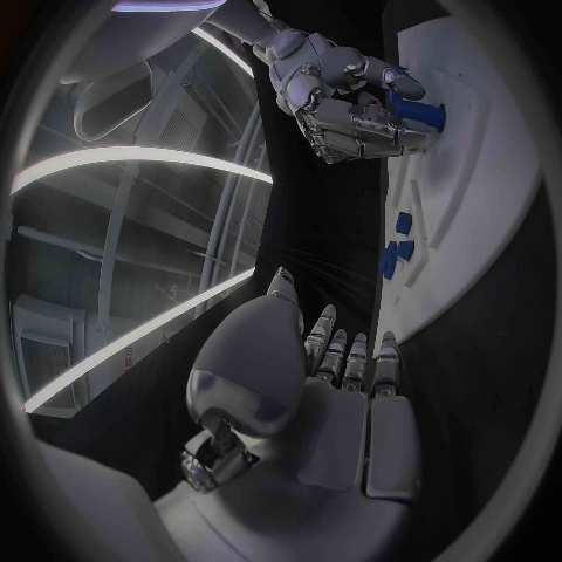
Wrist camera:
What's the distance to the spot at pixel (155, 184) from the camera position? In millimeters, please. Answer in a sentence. Looking through the camera, the spot at pixel (155, 184) is about 1636 mm away.
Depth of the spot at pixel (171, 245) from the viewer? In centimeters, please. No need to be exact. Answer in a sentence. The camera is separated from the spot at pixel (171, 245) by 213 cm.
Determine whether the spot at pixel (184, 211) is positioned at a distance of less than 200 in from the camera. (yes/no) Yes.
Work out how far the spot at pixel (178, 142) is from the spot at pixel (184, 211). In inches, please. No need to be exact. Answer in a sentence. The distance of the spot at pixel (178, 142) from the spot at pixel (184, 211) is about 37 in.
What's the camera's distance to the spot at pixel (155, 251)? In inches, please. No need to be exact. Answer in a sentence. The depth of the spot at pixel (155, 251) is 76 in.
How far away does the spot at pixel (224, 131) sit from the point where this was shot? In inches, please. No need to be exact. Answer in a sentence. Relative to the camera, the spot at pixel (224, 131) sits at a depth of 94 in.
